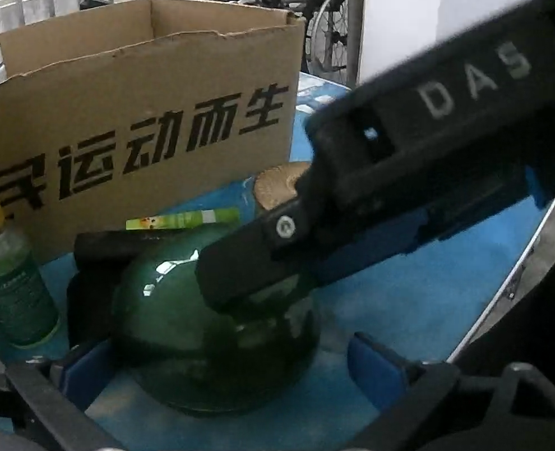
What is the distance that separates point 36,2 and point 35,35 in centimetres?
172.5

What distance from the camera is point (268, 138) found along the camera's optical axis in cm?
29.2

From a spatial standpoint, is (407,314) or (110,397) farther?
(407,314)

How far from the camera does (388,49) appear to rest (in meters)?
1.28

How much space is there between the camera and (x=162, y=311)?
0.419 ft

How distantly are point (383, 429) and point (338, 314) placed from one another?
13.7 centimetres

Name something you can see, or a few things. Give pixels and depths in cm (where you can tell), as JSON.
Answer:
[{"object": "dark green glass globe", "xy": [185, 339]}, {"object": "cardboard box", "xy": [118, 137], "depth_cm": 21.1}, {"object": "dropper bottle", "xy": [5, 266], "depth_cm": 14.8}]

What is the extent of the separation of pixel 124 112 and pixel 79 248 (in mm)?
77

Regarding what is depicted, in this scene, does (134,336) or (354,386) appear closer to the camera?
(134,336)

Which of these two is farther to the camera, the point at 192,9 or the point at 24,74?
the point at 192,9

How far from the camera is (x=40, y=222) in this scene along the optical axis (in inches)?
8.06

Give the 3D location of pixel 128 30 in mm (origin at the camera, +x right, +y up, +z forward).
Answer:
(-153, 209, 387)

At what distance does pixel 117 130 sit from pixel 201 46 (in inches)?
2.56

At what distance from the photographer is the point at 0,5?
4.628 feet

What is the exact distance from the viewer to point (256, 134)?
0.925 ft

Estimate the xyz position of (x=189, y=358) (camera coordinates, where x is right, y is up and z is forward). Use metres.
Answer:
(-0.027, -0.042, 0.126)

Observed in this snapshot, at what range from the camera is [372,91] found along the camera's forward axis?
79mm

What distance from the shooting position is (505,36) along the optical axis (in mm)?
68
